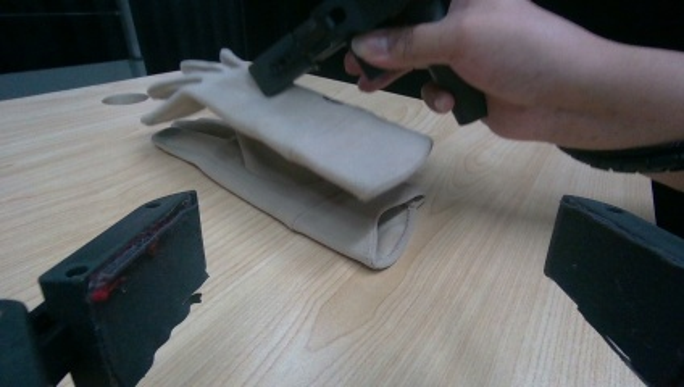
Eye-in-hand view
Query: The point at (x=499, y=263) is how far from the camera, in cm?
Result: 19.8 cm
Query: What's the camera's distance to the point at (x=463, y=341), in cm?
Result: 15.3 cm
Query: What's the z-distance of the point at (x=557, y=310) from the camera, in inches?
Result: 6.7 in
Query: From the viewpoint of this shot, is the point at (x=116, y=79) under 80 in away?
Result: Yep
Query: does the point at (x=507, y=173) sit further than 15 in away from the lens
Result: Nope
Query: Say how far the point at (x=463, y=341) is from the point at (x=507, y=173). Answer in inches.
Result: 7.2 in
